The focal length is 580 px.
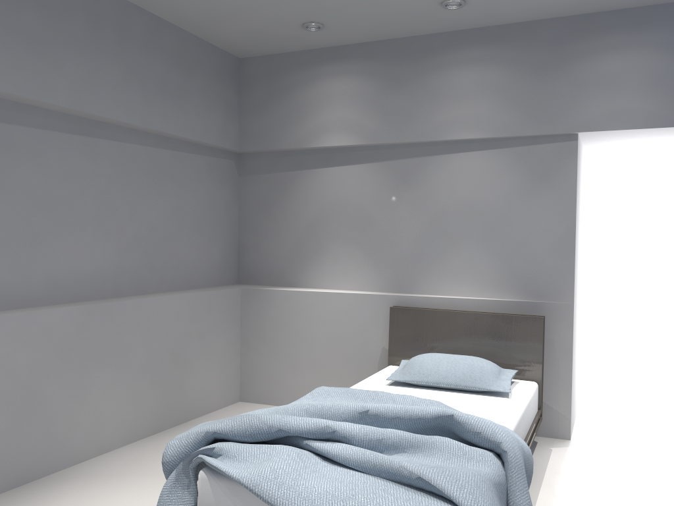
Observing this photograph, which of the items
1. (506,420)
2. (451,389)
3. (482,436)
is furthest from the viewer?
(451,389)

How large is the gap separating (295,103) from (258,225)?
40.8 inches

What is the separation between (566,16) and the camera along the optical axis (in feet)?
12.3

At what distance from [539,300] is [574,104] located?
1.29m

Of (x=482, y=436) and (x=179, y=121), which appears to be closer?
(x=482, y=436)

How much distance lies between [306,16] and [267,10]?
263 millimetres

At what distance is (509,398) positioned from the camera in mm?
3241

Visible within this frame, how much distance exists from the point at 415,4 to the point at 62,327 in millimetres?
2812

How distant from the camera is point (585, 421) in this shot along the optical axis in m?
4.22

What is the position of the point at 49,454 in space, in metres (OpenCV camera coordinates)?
(-1.56, 1.09, 3.16)

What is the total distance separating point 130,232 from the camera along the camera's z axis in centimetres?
383

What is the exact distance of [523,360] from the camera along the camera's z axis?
372 centimetres

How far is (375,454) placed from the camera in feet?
6.92

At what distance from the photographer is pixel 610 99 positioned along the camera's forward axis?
3.66 metres

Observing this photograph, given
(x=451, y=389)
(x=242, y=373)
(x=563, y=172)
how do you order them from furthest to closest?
(x=242, y=373) → (x=563, y=172) → (x=451, y=389)

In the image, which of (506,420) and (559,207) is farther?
(559,207)

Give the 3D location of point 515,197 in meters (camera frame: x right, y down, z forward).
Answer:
(1.20, -0.38, 3.95)

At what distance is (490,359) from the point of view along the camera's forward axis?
150 inches

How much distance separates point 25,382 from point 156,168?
1.65m

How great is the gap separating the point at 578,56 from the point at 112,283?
3.30 m

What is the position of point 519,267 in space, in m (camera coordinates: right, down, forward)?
(1.23, 0.10, 3.94)

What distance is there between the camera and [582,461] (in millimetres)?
3462
